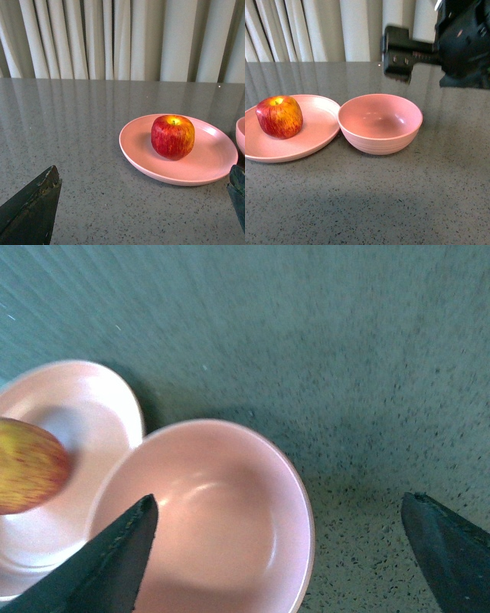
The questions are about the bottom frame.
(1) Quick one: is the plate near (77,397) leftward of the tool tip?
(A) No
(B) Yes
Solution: (B) Yes
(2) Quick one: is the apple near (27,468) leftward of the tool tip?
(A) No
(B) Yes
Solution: (B) Yes
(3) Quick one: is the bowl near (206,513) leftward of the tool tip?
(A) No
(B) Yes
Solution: (B) Yes
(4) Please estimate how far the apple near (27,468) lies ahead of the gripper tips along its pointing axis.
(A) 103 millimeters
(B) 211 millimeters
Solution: (A) 103 millimeters
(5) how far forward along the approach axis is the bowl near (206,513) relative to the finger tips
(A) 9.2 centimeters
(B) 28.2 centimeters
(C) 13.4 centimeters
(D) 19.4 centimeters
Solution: (A) 9.2 centimeters
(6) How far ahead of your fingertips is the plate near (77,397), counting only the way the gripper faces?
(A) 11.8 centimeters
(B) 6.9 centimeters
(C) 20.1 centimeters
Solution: (C) 20.1 centimeters
